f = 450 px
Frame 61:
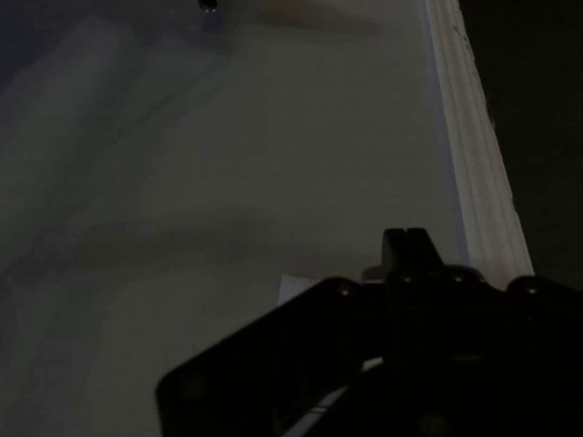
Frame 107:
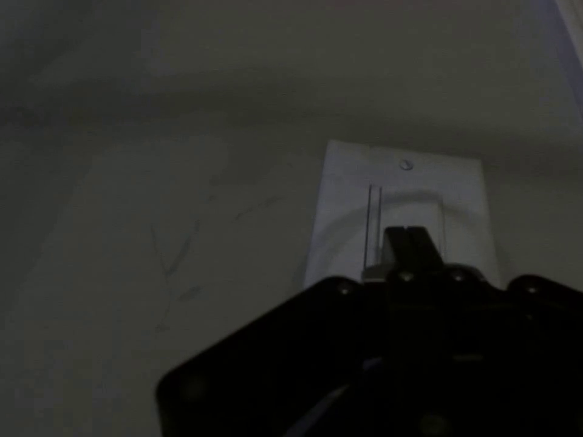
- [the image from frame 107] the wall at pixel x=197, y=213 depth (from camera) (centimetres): 21
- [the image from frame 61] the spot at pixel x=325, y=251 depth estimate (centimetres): 36
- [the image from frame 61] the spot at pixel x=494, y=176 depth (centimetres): 42
